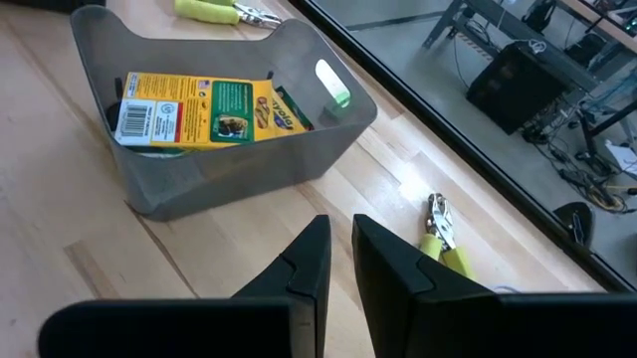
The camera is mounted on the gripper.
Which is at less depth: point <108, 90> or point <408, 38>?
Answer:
Should be point <108, 90>.
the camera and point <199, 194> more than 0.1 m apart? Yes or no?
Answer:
yes
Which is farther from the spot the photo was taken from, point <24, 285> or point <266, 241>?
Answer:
Probably point <266, 241>.
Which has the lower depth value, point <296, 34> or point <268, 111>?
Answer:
Looks like point <268, 111>.
